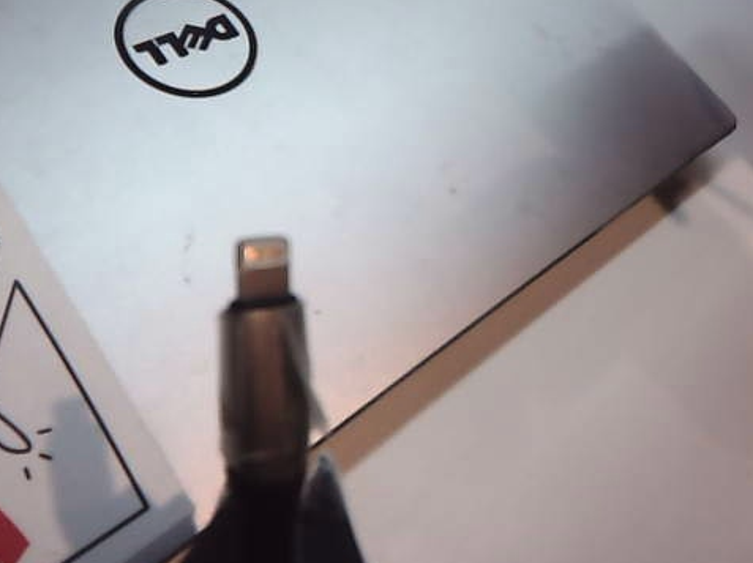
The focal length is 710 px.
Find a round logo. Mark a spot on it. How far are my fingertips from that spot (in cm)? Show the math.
Where the fingertips would meet: at (285, 484), depth ≈ 9.5 cm
Round logo: at (182, 38), depth ≈ 21.0 cm
Ahead = object depth - fingertip depth = 21.0 - 9.5 = 11.5 cm
Right of the fingertips ≈ -4.2 cm
Down from the fingertips ≈ -8.4 cm
Distance = √(ahead² + right² + down²) = √(11.5² + (-4.2)² + (-8.4)²) = 14.8 cm
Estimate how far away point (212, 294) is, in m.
0.18
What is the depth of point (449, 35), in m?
0.24
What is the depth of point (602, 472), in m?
0.20
